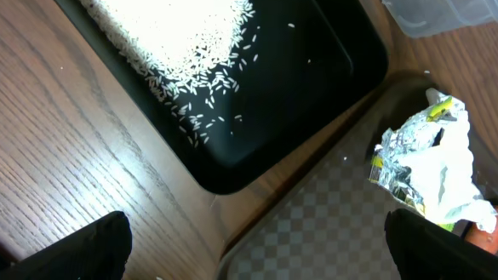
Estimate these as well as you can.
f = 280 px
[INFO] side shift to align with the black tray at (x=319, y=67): Right: 5.9 centimetres
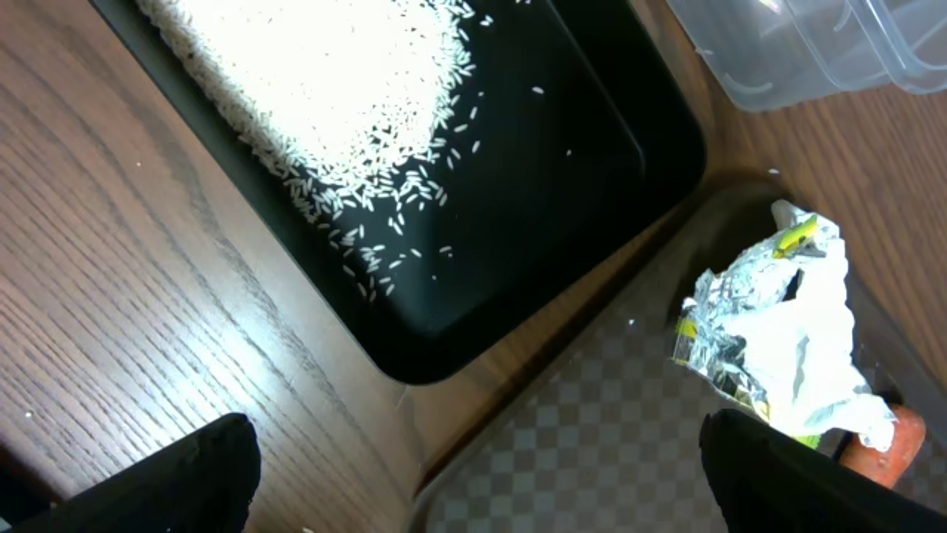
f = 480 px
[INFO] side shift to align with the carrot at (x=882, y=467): Right: 23.5 centimetres
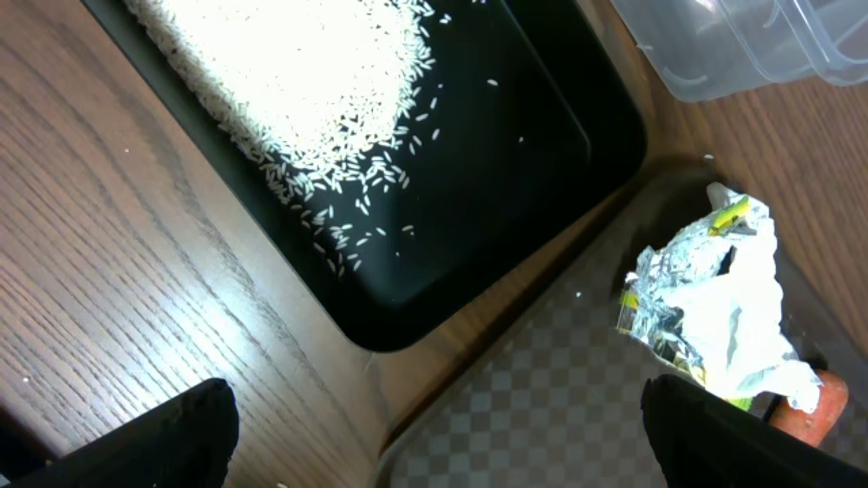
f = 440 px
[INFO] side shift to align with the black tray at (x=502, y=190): Right: 3.8 centimetres
